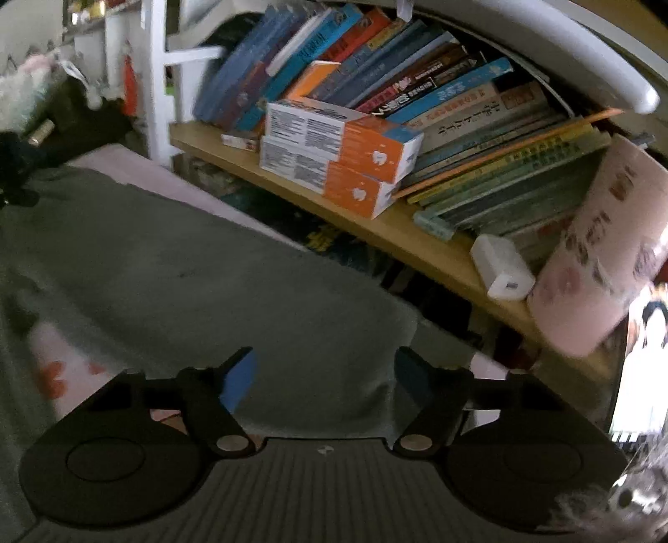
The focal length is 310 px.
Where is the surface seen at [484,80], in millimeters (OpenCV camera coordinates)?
(133, -163, 194)

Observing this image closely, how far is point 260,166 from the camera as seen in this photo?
330 mm

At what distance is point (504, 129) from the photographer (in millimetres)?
218

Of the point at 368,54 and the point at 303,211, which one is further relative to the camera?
the point at 303,211

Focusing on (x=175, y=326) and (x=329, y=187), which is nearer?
(x=175, y=326)

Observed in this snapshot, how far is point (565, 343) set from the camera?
0.187 meters

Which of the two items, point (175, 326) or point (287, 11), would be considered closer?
point (175, 326)

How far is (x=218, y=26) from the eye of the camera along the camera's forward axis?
0.271m

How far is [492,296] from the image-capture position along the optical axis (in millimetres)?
229

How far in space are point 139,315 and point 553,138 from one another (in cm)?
35.4

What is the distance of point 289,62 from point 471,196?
0.248 m

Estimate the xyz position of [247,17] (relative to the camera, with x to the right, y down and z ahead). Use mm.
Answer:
(-92, -320, 276)

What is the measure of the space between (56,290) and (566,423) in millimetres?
298

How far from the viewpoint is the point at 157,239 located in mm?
269

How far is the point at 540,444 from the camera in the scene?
47 mm

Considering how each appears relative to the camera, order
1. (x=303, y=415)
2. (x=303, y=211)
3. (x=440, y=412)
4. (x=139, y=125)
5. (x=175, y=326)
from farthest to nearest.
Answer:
(x=139, y=125)
(x=303, y=211)
(x=175, y=326)
(x=303, y=415)
(x=440, y=412)

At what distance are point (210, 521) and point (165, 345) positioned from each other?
0.593 feet

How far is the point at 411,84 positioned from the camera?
236 millimetres

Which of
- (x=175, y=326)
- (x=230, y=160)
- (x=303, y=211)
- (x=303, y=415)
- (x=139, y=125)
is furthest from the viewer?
(x=139, y=125)

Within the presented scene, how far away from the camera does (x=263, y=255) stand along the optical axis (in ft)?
0.896

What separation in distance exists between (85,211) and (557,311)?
0.478 m

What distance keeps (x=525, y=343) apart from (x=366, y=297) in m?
0.232

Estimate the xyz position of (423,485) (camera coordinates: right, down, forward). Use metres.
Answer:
(0.017, 0.036, 0.043)
